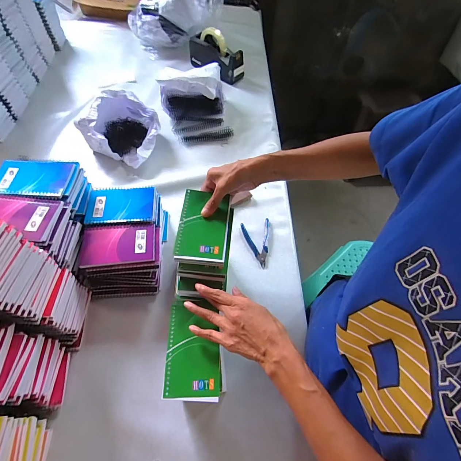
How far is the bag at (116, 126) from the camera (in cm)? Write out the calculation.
Edges: (90, 104), (151, 152)
True span across the view: about 21.1 cm
Span in the image = sqrt((151 - 90)^2 + (152 - 104)^2) = 78 px
Focal length: about 270 px
Depth = focal length * true span / span in the image = 270 * 21.1 / 78 = 73.0 cm
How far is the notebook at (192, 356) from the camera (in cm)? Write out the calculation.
Edges: (184, 301), (174, 399)
True span across the view: about 15.0 cm
Span in the image = sqrt((184 - 174)^2 + (399 - 301)^2) = 99 px
Depth = focal length * true span / span in the image = 270 * 15.0 / 99 = 40.9 cm
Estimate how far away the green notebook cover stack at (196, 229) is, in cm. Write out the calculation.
Edges: (208, 192), (197, 263)
True span across the view: about 12.5 cm
Span in the image = sqrt((208 - 197)^2 + (263 - 192)^2) = 72 px
Depth = focal length * true span / span in the image = 270 * 12.5 / 72 = 46.9 cm
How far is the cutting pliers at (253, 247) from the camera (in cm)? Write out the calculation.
Edges: (241, 222), (263, 269)
True span across the view: about 12.0 cm
Span in the image = sqrt((263 - 241)^2 + (269 - 222)^2) = 52 px
Depth = focal length * true span / span in the image = 270 * 12.0 / 52 = 62.3 cm
